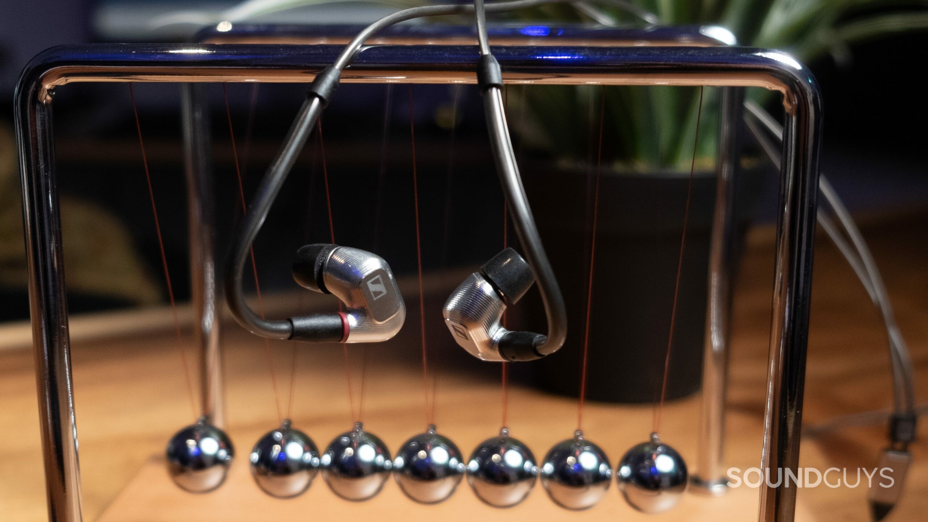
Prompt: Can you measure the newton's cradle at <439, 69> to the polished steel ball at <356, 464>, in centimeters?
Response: The 3D distance between the newton's cradle at <439, 69> and the polished steel ball at <356, 464> comes to 9.5 centimeters.

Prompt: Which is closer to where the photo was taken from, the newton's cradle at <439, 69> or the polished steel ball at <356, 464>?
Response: Between the polished steel ball at <356, 464> and the newton's cradle at <439, 69>, the nearer to the camera turns out to be the newton's cradle.

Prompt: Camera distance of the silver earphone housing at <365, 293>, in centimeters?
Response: The silver earphone housing at <365, 293> sits 21.3 centimeters from the camera.

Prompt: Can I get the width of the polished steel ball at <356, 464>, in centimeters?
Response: The real width of the polished steel ball at <356, 464> is roughly 1.8 centimeters.

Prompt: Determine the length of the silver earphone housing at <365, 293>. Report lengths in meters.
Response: The length of the silver earphone housing at <365, 293> is about 0.020 meters.

